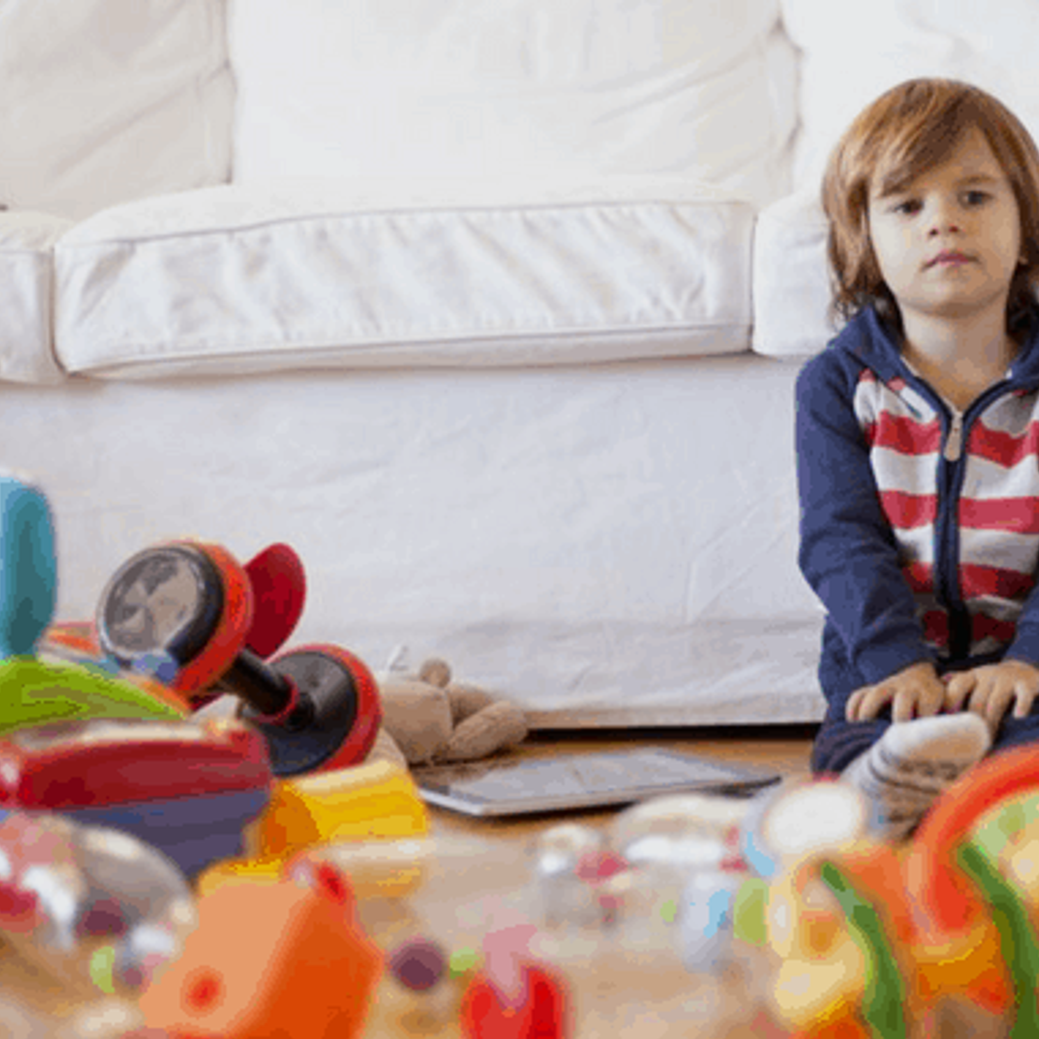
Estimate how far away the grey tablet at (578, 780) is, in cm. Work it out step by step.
Edge pixels: (423, 800), (768, 770)
Real size: about 30.6 cm
Size in the image = sqrt((768 - 423)^2 + (800 - 770)^2) = 346 px
Focal length: about 2170 px
Depth = focal length * real size / size in the image = 2170 * 30.6 / 346 = 191.9 cm
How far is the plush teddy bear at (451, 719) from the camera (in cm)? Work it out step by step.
Edge pixels: (380, 718), (528, 718)
Real size: about 13.9 cm
Size in the image = 528 - 380 = 148 px
Depth = focal length * real size / size in the image = 2170 * 13.9 / 148 = 203.8 cm
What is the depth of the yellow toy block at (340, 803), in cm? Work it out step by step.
Edge pixels: (253, 839), (427, 811)
Real size: about 13.0 cm
Size in the image = sqrt((427 - 253)^2 + (839 - 811)^2) = 176 px
Depth = focal length * real size / size in the image = 2170 * 13.0 / 176 = 160.3 cm
